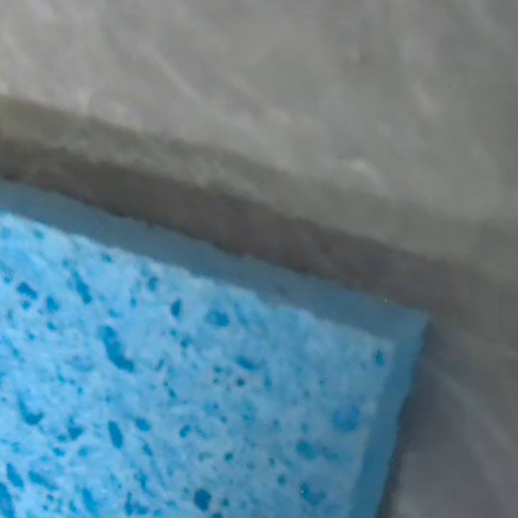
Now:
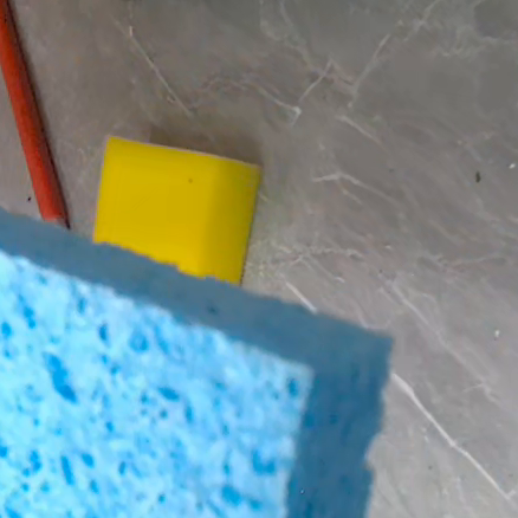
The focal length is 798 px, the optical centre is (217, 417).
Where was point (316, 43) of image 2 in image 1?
out of view
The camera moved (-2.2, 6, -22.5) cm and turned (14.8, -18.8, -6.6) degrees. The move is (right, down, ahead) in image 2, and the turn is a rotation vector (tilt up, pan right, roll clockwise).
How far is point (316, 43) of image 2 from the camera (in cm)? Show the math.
Same point in image 1: out of view, so can't triangulate
Depth by eye ≈ 32.2 cm
